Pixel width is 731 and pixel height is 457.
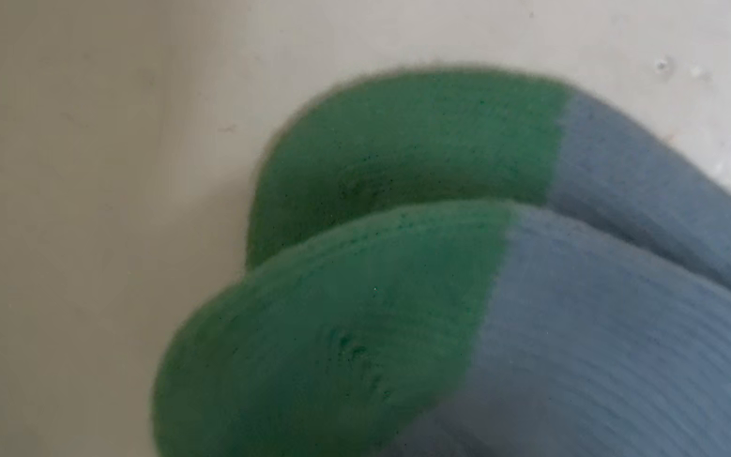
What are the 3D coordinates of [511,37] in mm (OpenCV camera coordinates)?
(22, -27, 93)

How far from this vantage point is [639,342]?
9.4 cm

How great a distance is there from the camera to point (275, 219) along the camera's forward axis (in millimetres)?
109

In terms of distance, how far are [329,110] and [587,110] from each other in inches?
1.60

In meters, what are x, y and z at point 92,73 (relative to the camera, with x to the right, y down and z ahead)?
(-0.048, -0.026, 0.113)

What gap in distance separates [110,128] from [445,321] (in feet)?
0.222

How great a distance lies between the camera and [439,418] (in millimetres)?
106

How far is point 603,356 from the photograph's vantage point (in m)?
0.096

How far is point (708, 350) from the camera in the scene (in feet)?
0.299

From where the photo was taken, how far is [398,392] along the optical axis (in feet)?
0.346

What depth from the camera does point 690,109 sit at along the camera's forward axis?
8.8 cm

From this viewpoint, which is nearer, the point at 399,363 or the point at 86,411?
the point at 399,363

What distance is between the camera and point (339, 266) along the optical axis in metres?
0.099

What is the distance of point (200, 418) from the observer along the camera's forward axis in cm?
11.2

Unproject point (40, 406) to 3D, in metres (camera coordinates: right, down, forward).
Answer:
(-0.065, 0.033, 0.133)

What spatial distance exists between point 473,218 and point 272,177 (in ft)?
0.115

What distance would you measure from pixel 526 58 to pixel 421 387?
0.052m

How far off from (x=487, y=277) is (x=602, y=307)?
0.018m

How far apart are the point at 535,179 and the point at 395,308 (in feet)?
0.095

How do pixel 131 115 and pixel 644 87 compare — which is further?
pixel 131 115

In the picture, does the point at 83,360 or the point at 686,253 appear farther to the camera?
the point at 83,360
